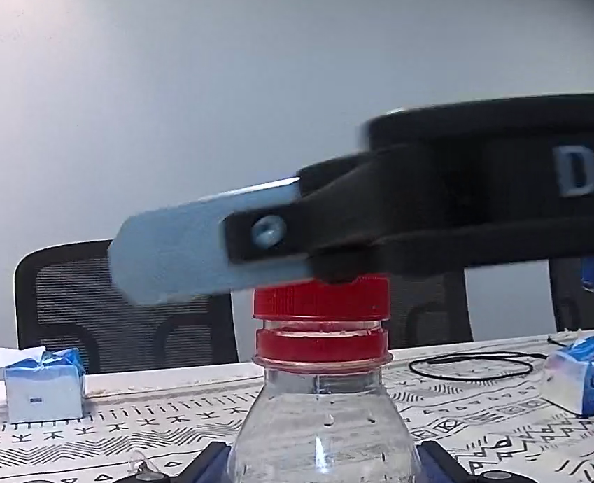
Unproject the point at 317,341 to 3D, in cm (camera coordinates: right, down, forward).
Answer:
(0.5, 2.2, 11.3)

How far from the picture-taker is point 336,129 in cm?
185.6

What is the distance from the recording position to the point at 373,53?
1.944 meters

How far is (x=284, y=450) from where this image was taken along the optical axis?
0.107 metres

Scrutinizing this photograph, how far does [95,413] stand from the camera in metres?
0.611

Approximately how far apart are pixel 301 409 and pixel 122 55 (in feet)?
5.882

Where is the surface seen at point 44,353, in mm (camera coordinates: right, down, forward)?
(-337, 135, 621)

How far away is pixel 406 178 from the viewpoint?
0.062m

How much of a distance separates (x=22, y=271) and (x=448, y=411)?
827mm

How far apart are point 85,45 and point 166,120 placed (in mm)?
417

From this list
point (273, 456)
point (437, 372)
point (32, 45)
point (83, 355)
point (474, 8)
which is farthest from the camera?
point (474, 8)

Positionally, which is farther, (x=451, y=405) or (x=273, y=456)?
(x=451, y=405)

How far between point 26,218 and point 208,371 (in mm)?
994

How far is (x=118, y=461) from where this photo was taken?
444 mm

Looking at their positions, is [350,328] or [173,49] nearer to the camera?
[350,328]

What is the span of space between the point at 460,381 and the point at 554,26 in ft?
7.820

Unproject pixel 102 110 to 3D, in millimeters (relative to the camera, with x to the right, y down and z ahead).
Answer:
(-642, -455, 1613)

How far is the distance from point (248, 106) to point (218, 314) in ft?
3.103

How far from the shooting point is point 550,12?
2.355m

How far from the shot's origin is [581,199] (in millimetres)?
55

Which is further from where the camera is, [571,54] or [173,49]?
[571,54]

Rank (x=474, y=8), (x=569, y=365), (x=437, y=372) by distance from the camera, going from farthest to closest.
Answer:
(x=474, y=8)
(x=437, y=372)
(x=569, y=365)

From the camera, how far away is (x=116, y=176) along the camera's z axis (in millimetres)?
1608
